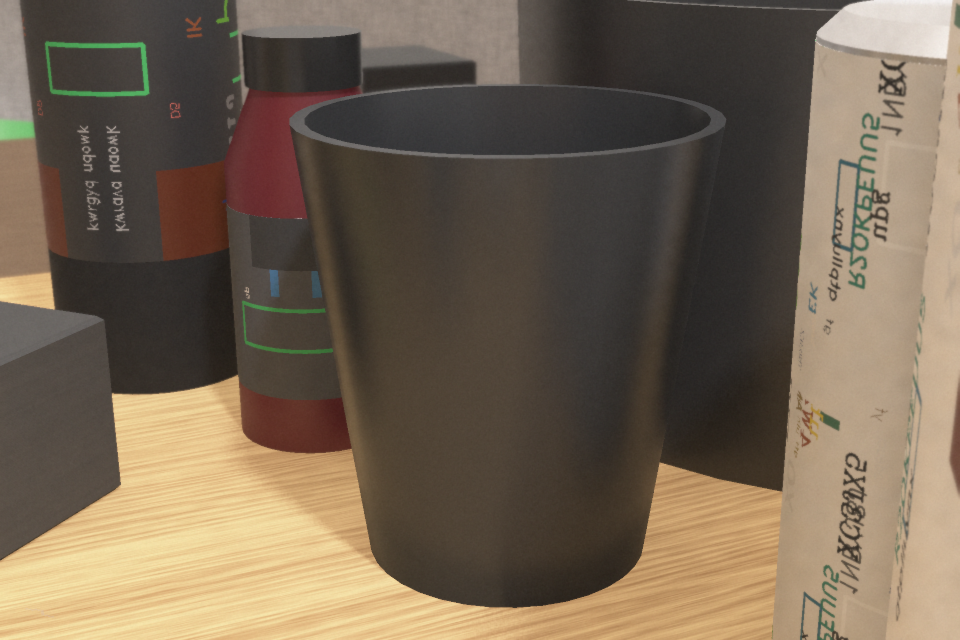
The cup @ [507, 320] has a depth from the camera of 242 millimeters.
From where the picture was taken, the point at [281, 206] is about 324 millimeters away.
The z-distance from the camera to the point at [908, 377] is 197 millimeters.
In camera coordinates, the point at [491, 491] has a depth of 258 millimeters.
